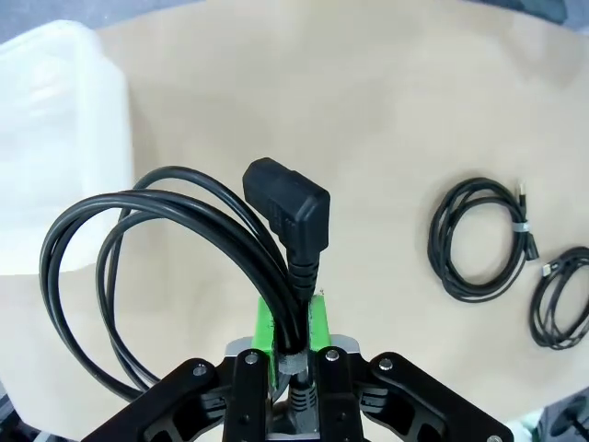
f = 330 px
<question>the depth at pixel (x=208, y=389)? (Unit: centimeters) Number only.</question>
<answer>9.2</answer>
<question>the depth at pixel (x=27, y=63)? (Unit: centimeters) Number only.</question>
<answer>22.6</answer>
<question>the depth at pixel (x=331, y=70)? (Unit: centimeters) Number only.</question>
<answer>30.4</answer>
